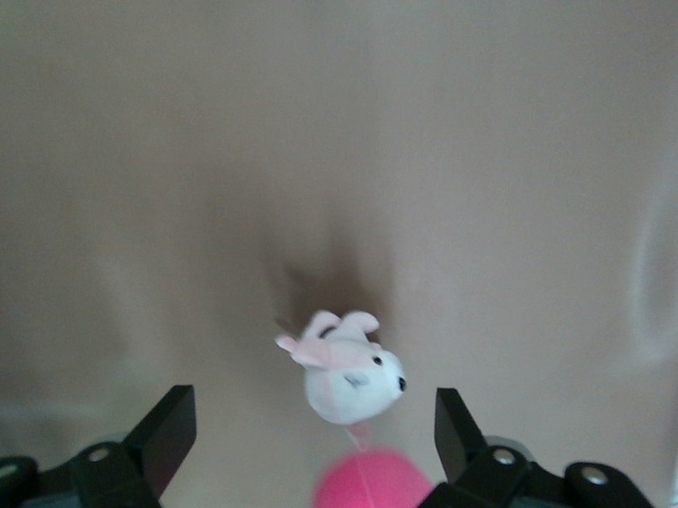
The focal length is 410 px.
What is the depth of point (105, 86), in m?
0.47
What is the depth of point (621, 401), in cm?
57.4
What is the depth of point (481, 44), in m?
0.42
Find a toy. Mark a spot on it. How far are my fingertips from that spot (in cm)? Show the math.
Where the fingertips would meet: at (316, 413), depth: about 16.4 cm
Toy: at (354, 381), depth: about 48.5 cm
Forward = object depth - fingertip depth = 48.5 - 16.4 = 32.1 cm
Right of the fingertips: about 2.5 cm
Down from the fingertips: about 8.3 cm
Straight-line distance = sqrt(forward^2 + right^2 + down^2) = sqrt(32.1^2 + 2.5^2 + 8.3^2) = 33.2 cm
